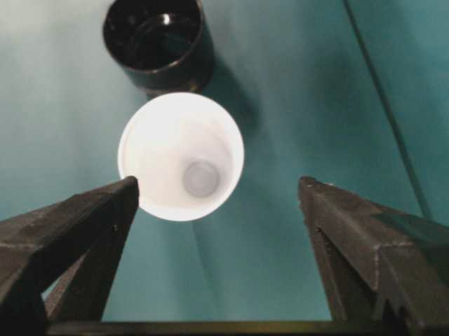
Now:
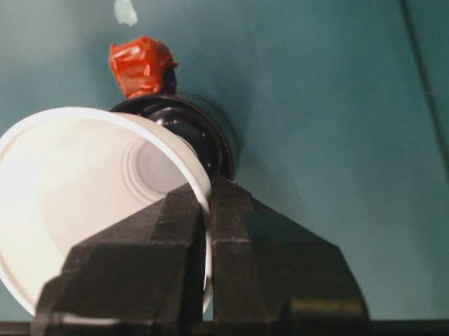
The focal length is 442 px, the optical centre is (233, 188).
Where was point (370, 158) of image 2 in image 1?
[313, 69]
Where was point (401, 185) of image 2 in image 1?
[339, 88]
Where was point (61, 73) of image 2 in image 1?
[97, 19]
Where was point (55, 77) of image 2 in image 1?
[92, 22]
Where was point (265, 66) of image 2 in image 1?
[237, 12]
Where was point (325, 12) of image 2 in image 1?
out of view
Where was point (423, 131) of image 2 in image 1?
[352, 50]
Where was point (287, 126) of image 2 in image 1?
[252, 49]
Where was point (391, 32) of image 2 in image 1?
out of view
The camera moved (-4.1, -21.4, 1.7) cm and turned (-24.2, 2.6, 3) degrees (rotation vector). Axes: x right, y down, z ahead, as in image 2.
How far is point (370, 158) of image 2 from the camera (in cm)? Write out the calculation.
Same point in image 1: (313, 69)
Lens distortion: small
Corrected for the turn = (313, 69) rotated by (24.2, -2.6, -3) degrees = (296, -176)
Disparity in y = -176 − 158 = -334 px
Pixels from centre = -176 − 188 = -364 px
Depth = (focal length × move down − pixels from centre × move ahead) ÷ disparity = (442 × (-21.4) − (-364) × 1.7) ÷ (-334) = (-9458.8 − (-618.8)) ÷ (-334) = -8840 ÷ (-334) = 26.5 cm
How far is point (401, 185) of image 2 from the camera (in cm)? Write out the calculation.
Same point in image 1: (339, 88)
Lens distortion: small
Corrected for the turn = (339, 88) rotated by (24.2, -2.6, -3) degrees = (327, -148)
Disparity in y = -148 − 185 = -333 px
Pixels from centre = -148 − 188 = -336 px
Depth = (focal length × move down − pixels from centre × move ahead) ÷ disparity = (442 × (-21.4) − (-336) × 1.7) ÷ (-333) = (-9458.8 − (-571.2)) ÷ (-333) = -8887.6 ÷ (-333) = 26.7 cm
